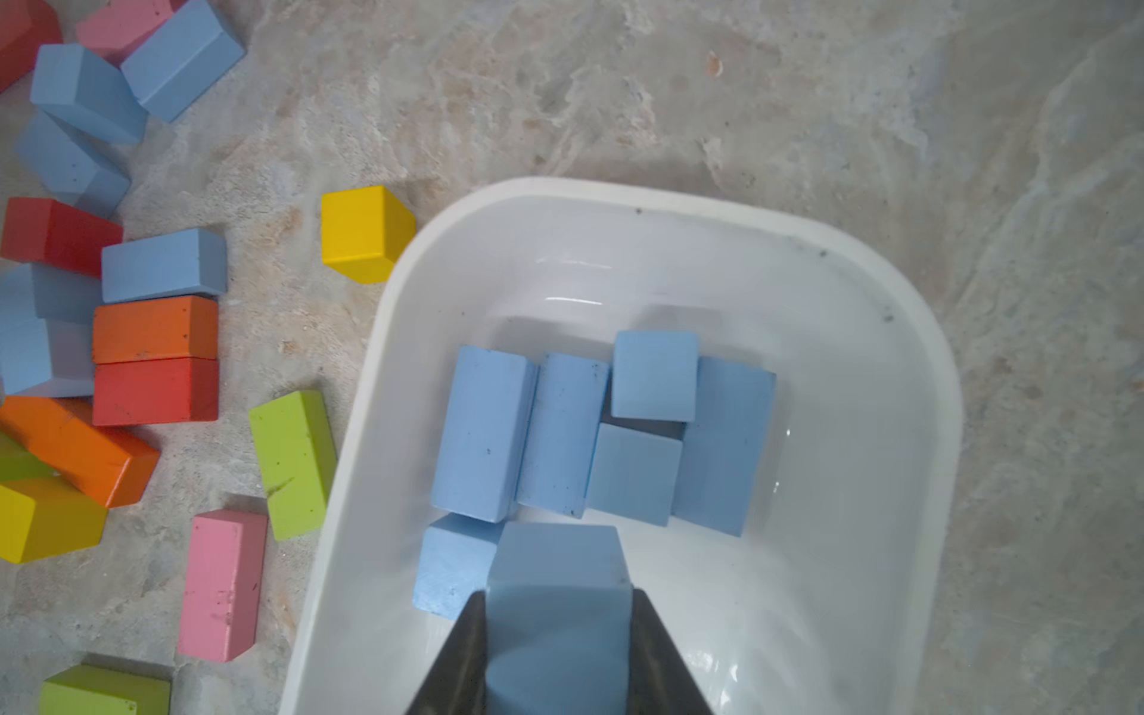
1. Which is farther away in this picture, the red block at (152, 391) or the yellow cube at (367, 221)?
The red block.
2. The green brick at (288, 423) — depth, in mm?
192 mm.
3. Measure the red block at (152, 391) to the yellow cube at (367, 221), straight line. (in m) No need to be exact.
0.14 m.
